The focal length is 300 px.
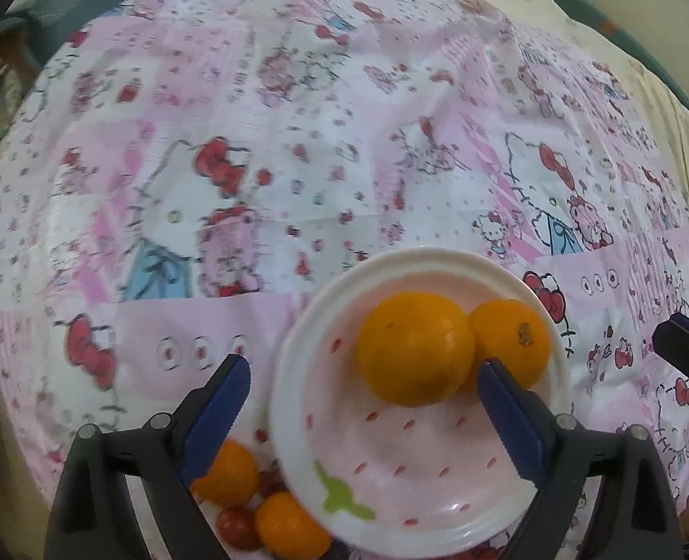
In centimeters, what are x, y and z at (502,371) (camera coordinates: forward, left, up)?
(9.3, -5.7, -3.3)

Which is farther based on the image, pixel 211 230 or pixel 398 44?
pixel 398 44

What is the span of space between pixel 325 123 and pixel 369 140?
36 millimetres

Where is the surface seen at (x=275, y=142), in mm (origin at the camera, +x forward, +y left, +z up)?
(198, 52, 100)

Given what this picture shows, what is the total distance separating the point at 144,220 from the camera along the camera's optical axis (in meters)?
0.169

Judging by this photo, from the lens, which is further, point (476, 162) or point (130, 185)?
point (476, 162)

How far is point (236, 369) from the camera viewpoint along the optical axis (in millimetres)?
104

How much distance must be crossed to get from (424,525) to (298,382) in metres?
0.120

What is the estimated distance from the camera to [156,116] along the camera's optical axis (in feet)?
0.657

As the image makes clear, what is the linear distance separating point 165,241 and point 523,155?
31.9cm

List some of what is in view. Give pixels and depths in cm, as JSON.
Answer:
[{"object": "white plate", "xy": [284, 401], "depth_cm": 14.3}]

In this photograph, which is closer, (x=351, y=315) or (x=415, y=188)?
(x=351, y=315)

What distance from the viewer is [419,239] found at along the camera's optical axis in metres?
0.201

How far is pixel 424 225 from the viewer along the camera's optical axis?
0.204 metres

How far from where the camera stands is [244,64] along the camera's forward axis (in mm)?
240

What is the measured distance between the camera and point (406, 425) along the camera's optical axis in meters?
0.166

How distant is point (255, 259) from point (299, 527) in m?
0.154

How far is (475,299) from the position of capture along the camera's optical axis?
0.186 m
